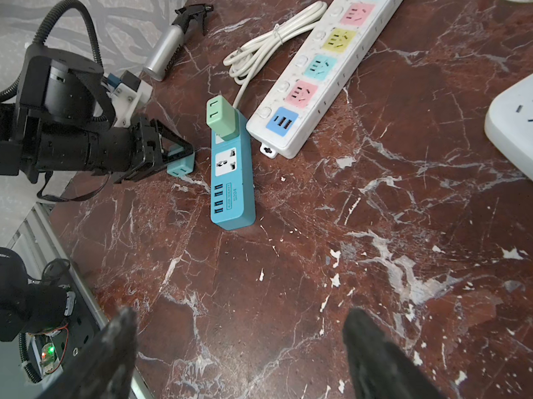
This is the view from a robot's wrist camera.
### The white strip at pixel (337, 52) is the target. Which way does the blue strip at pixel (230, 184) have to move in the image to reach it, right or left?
right

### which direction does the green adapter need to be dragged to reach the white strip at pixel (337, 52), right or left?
right

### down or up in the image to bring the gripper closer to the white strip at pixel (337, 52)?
up

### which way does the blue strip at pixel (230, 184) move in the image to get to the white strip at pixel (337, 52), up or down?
up

